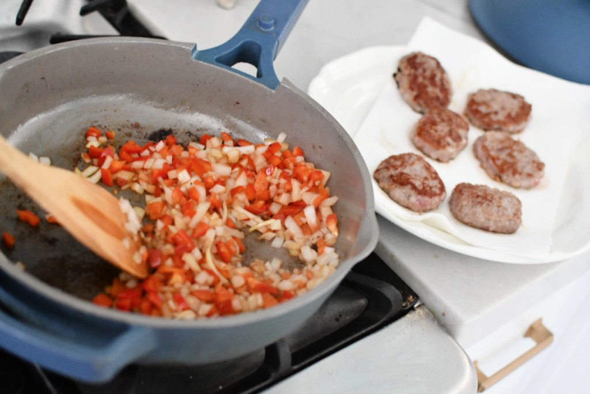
Length of the browned sausage patty seen at column 486, row 207? Answer in meters.
0.062 metres

Where along the depth axis is the browned sausage patty seen at column 486, row 207, counting from the camera? Answer in meters.
0.671 metres

